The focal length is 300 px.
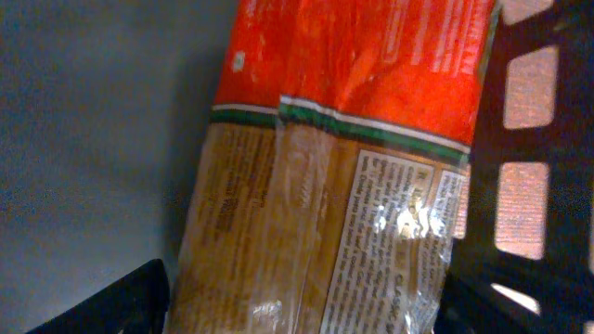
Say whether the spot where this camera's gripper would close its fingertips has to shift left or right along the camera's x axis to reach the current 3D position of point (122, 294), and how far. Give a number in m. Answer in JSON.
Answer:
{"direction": "left", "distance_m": 0.042}

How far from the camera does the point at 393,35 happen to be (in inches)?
3.00

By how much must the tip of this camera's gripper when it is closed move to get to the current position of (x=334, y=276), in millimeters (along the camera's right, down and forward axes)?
(10, -8, -24)

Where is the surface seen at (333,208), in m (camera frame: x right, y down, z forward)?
(0.009, 0.010, 0.074)

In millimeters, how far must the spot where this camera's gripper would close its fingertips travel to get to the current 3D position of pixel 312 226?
30

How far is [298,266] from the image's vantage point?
0.236 ft

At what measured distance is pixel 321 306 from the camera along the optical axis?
0.071 meters

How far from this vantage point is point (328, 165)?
7.5 cm

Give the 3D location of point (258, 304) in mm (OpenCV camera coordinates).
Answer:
(-9, 32, 71)

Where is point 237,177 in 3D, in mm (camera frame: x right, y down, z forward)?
(-15, 2, 75)

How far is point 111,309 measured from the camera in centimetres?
6.8

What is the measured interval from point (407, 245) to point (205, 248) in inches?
1.95

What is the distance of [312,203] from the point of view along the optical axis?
0.240 ft

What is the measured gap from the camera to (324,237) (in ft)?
0.239

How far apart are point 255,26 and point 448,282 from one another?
84 millimetres

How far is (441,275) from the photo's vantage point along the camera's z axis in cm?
7.4

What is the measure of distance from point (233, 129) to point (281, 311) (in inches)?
1.80

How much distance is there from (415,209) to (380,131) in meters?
0.021

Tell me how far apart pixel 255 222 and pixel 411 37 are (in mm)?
60

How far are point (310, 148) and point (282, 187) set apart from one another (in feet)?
0.038

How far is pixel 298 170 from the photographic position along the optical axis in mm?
73
